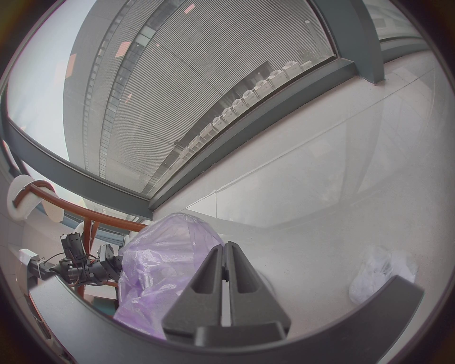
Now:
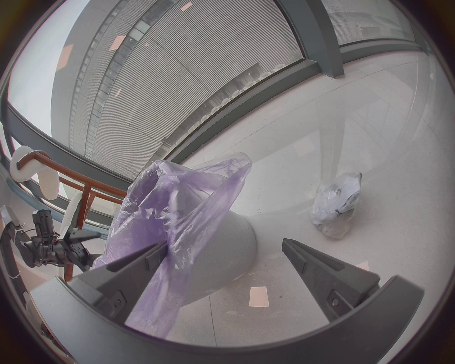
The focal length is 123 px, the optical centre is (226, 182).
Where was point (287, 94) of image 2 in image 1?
[320, 103]
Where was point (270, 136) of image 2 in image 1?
[304, 165]
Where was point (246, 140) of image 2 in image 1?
[270, 167]
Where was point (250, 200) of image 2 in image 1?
[276, 256]
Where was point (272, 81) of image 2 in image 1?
[300, 84]
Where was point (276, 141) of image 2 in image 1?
[314, 175]
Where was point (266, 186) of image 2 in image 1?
[299, 241]
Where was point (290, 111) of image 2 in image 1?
[329, 129]
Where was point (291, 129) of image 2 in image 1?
[333, 158]
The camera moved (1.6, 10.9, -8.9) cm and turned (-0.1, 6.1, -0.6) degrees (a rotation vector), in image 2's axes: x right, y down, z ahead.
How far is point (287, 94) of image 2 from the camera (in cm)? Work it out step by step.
Match in image 1: (320, 103)
Lens distortion: too large to triangulate
Estimated depth: about 38.7 cm
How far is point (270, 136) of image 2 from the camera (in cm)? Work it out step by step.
Match in image 1: (304, 165)
Lens distortion: too large to triangulate
Estimated depth: about 36.8 cm
